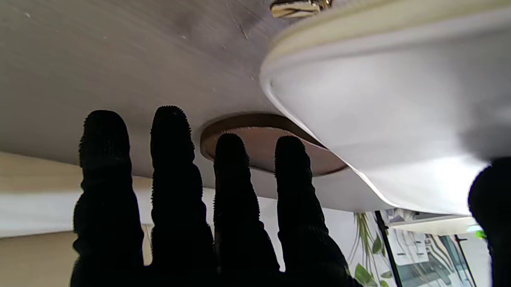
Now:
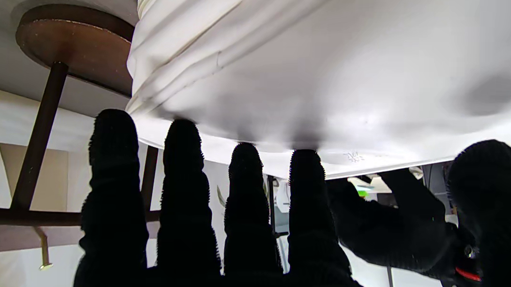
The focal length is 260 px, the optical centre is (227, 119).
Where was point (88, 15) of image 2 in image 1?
[260, 117]
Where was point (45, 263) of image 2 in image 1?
out of view
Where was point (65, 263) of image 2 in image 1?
out of view
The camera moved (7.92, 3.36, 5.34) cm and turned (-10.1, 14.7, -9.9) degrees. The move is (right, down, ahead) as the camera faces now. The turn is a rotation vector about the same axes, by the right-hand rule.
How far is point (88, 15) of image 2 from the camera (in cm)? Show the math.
Same point in image 1: (260, 117)
Lens distortion: small
Without the rotation = (260, 117) rotated by (10.1, -14.7, 9.9) degrees = (197, 71)
Parallax in x = 197 - 88 = 109 px
Pixels from centre = 197 - 227 = -30 px
Depth = (focal length × move right - pixels from centre × move ahead) / parallax = (260 × 7.92 - (-30) × 5.34) / 109 = (2059.2 - (-160.2)) / 109 = 2219.4 / 109 = 20.4 cm
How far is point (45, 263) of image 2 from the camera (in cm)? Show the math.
Same point in image 1: out of view, so can't triangulate
Depth ≈ 22.4 cm
